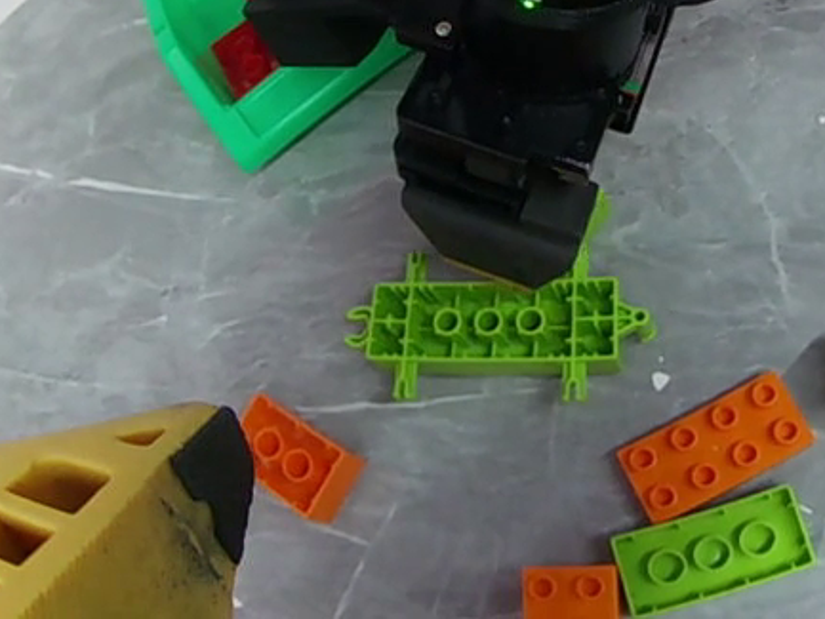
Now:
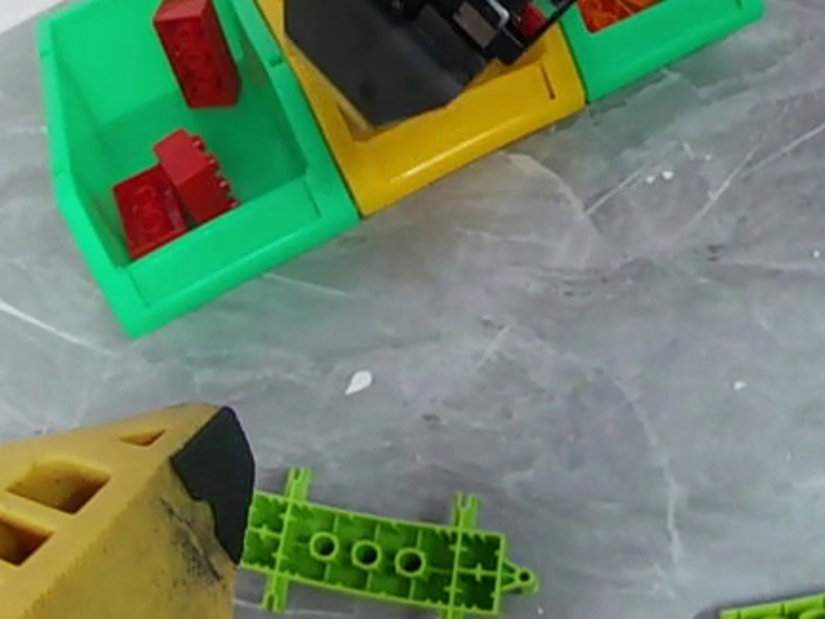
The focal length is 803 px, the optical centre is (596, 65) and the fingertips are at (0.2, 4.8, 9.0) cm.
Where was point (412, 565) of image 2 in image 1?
[533, 324]
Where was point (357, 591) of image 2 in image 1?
[483, 359]
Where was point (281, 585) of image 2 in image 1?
[410, 369]
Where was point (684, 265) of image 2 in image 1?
[758, 17]
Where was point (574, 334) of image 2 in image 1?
[662, 92]
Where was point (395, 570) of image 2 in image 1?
[517, 332]
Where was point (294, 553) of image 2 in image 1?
[419, 336]
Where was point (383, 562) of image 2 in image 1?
[505, 328]
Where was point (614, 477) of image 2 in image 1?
[717, 218]
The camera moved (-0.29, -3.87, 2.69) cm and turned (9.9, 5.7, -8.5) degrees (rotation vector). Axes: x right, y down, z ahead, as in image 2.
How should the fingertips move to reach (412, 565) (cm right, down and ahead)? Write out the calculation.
Match in image 1: (533, 324)
Lens distortion: too large to triangulate
Depth ≈ 23.5 cm
Right of the camera ≈ -6.5 cm
Down from the camera ≈ 17.7 cm
Offset = (right, down, depth) - fingertips = (-6.5, 17.7, 23.5) - (0.2, 4.8, 9.0) = (-6.7, 12.9, 14.5) cm
Between the fingers? no
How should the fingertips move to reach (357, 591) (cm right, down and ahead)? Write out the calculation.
Match in image 1: (483, 359)
Lens distortion: too large to triangulate
Depth ≈ 21.9 cm
Right of the camera ≈ -8.2 cm
Down from the camera ≈ 18.1 cm
Offset = (right, down, depth) - fingertips = (-8.2, 18.1, 21.9) - (0.2, 4.8, 9.0) = (-8.4, 13.3, 12.9) cm
Between the fingers? no
